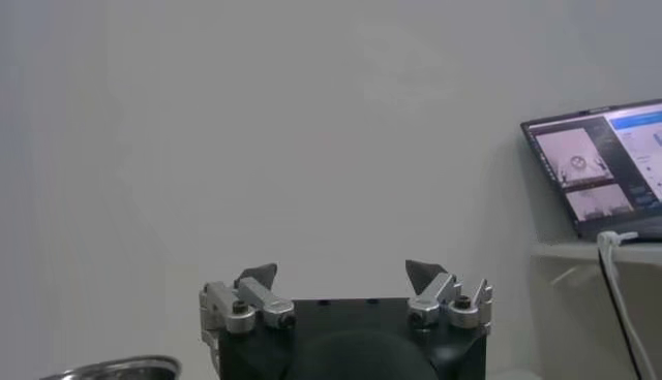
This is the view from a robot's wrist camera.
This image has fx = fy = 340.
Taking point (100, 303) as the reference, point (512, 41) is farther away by 149 mm.
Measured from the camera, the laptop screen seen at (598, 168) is 686 mm away.
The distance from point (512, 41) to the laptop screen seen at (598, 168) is 331 mm.
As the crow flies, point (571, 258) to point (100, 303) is 867 mm.
